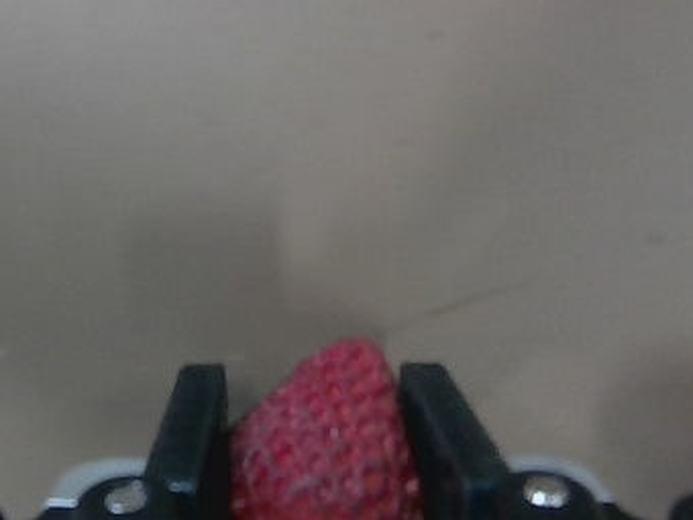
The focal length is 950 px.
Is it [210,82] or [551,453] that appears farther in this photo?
[551,453]

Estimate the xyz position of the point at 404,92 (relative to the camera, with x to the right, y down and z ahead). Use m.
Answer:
(0.008, -0.024, 0.139)

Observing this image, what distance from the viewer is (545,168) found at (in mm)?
146

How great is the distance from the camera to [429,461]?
0.138 meters

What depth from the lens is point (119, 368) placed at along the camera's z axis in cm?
15.6

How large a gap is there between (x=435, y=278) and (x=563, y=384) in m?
0.029

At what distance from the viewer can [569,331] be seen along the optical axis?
0.157 meters

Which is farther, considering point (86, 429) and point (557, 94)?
point (86, 429)

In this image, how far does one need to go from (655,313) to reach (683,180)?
0.022 m

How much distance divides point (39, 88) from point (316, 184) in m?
0.044

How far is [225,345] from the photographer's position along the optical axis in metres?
0.156

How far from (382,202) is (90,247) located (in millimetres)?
46

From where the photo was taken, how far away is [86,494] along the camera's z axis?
11.2 centimetres

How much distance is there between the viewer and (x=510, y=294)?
154 millimetres

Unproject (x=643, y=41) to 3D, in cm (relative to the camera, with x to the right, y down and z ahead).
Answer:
(4.2, -3.1, 13.9)

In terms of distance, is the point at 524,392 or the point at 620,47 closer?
the point at 620,47

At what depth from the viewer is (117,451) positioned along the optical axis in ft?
0.536

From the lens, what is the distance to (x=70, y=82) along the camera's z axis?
13.6 cm

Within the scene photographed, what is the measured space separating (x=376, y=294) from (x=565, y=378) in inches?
1.36

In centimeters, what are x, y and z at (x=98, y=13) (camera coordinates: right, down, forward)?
(-3.5, -3.5, 13.2)

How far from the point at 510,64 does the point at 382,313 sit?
44 millimetres
